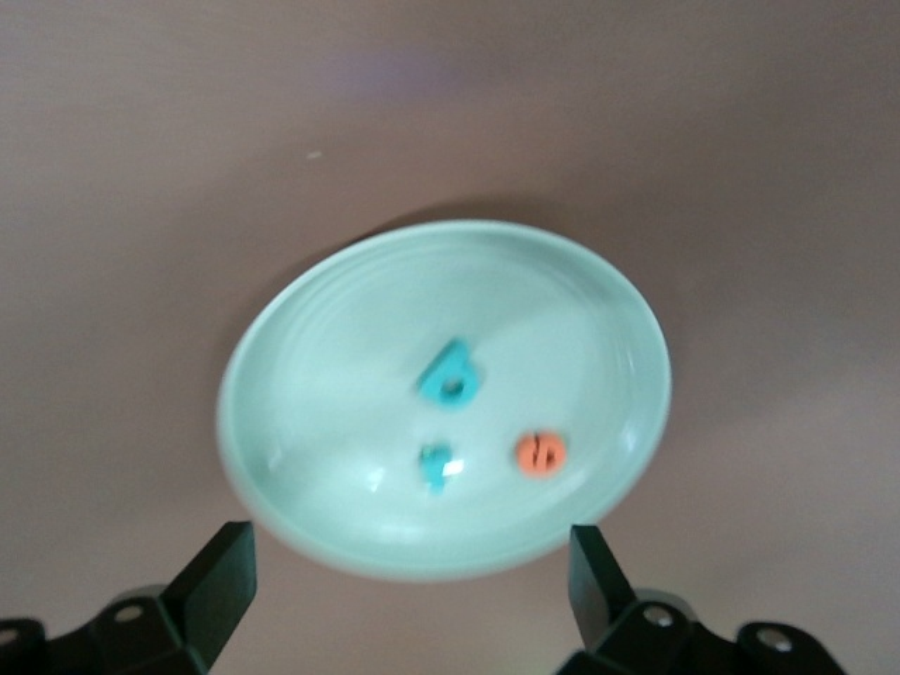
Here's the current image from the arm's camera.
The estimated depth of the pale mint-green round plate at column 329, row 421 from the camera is 0.26 meters.
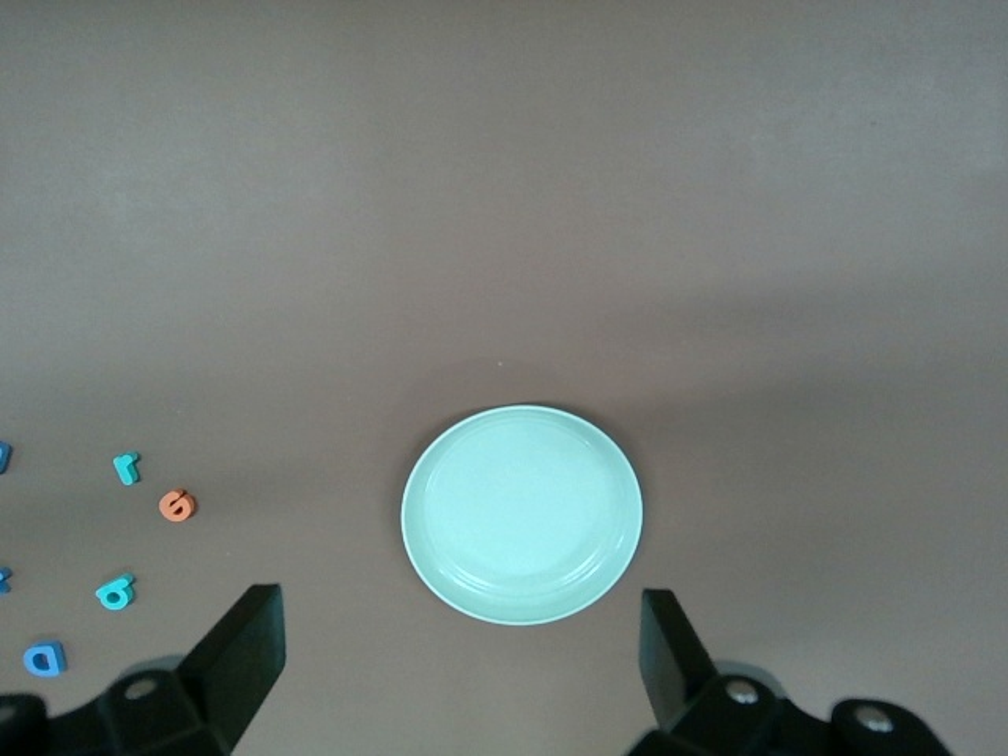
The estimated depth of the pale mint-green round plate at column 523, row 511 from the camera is 0.52 meters.
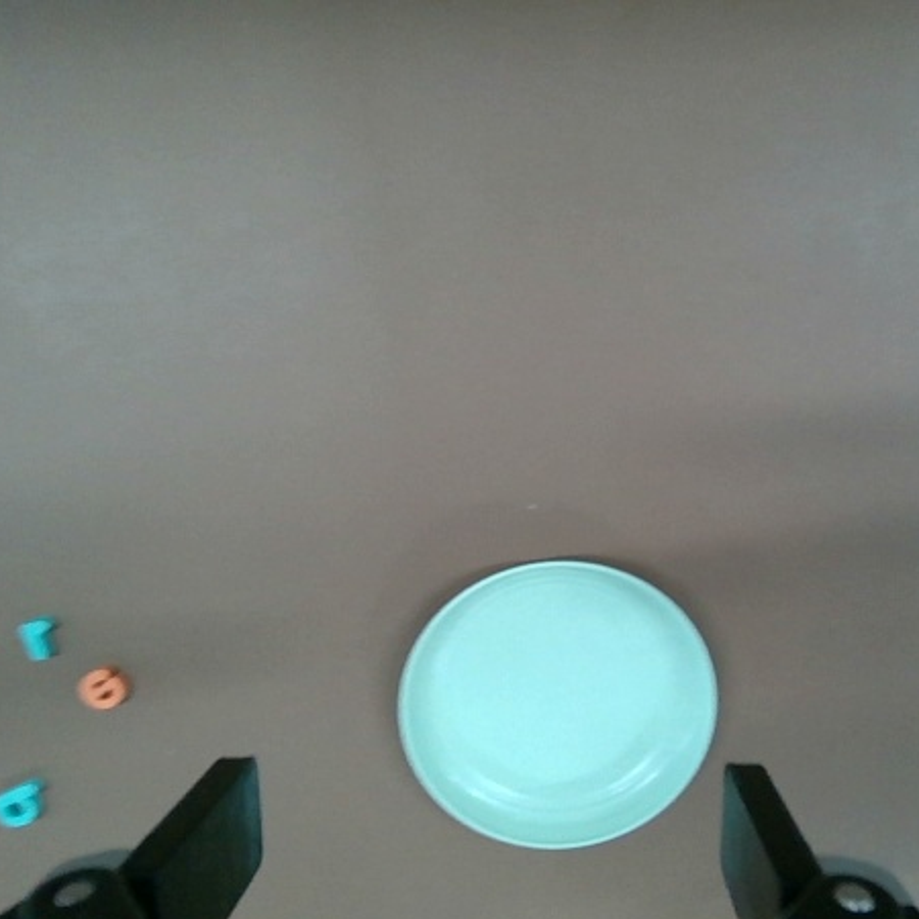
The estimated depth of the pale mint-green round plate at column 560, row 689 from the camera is 0.51 meters.
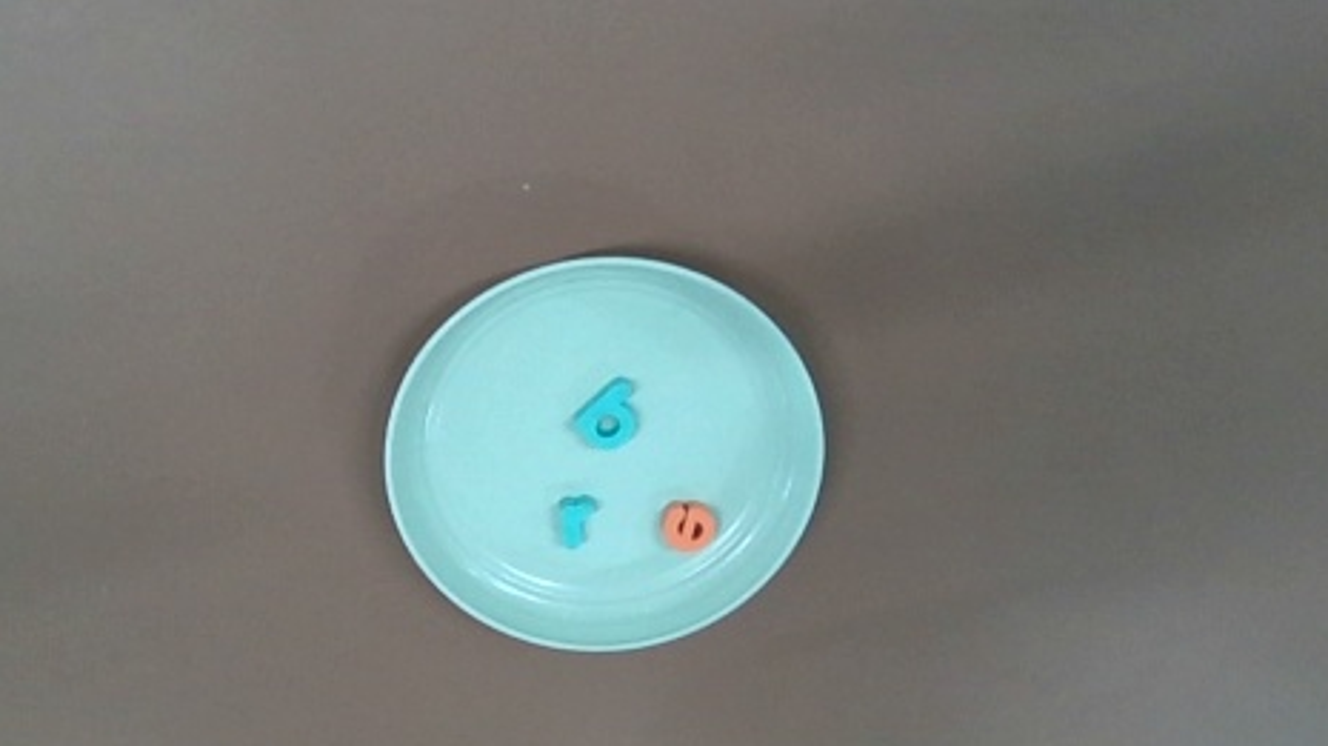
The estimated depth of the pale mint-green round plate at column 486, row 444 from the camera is 0.52 meters.
